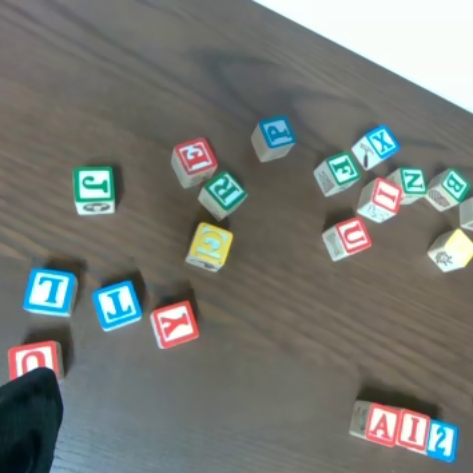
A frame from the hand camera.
How far from the tips of my gripper is the cube at (271, 139)?
(A) 19.7 inches
(B) 13.1 inches
Answer: B
How far off is the red-lettered block at (174, 321) from the hand's fingertips?
(A) 6.0 inches
(B) 9.9 inches
Answer: B
